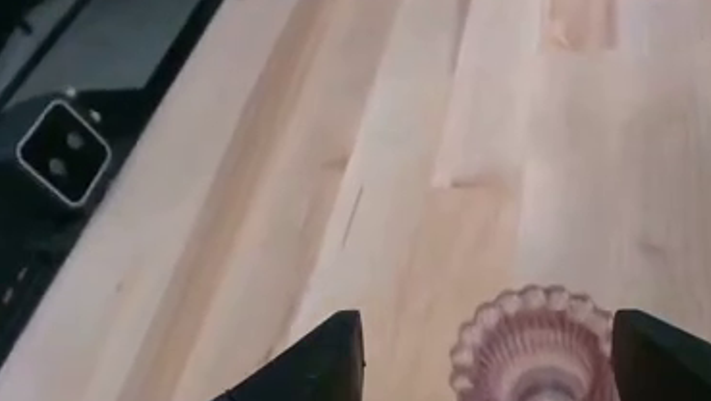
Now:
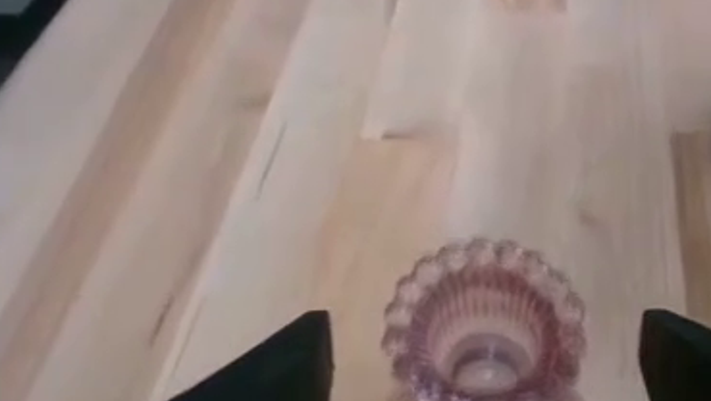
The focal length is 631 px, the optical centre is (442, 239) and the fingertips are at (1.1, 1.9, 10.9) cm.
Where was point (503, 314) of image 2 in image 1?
[557, 350]
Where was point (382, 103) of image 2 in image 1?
[449, 153]
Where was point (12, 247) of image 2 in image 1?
[139, 306]
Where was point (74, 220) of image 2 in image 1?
[187, 280]
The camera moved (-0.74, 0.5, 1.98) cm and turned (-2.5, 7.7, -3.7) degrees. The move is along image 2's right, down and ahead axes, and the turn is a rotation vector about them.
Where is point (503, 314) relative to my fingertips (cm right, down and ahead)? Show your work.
Same point in image 1: (557, 350)
Lens distortion: small
Without the rotation = (557, 350) rotated by (2.5, -7.7, 3.7) degrees = (464, 325)
Disparity in x = 464 − 503 = -39 px
Pixels from centre = 464 − 442 = 22 px
Depth = (focal length × move right − pixels from centre × move ahead) / disparity = (631 × (-0.74) − 22 × 1.98) / (-39) = (-466.94 − 43.56) / (-39) = -510.5 / (-39) = 13.1 cm
Right of the camera = (x − centre x) × depth / focal length = (503 − 442) × 13.1 / 631 = 1.3 cm
Down from the camera = (y − centre y) × depth / focal length = (314 − 239) × 13.1 / 631 = 1.6 cm
From the fingertips = (right, down, depth) − fingertips = (1.3, 1.6, 13.1) − (1.1, 1.9, 10.9) = (0.2, -0.3, 2.2) cm
Would closing now pinch that exact spot? no
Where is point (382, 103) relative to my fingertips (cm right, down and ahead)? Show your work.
Same point in image 1: (449, 153)
Lens distortion: small
Without the rotation = (449, 153) rotated by (2.5, -7.7, 3.7) degrees = (370, 122)
Disparity in y = 122 − 103 = 19 px
Pixels from centre = 122 − 239 = -117 px
Depth = (focal length × move down − pixels from centre × move ahead) / disparity = (631 × 0.5 − (-117) × 1.98) / 19 = (315.5 − (-231.66)) / 19 = 547.16 / 19 = 28.8 cm
Right of the camera = (x − centre x) × depth / focal length = (382 − 442) × 28.8 / 631 = -2.7 cm
Down from the camera = (y − centre y) × depth / focal length = (103 − 239) × 28.8 / 631 = -6.2 cm
From the fingertips = (right, down, depth) − fingertips = (-2.7, -6.2, 28.8) − (1.1, 1.9, 10.9) = (-3.8, -8.1, 17.9) cm
Would closing now pinch that exact spot? no
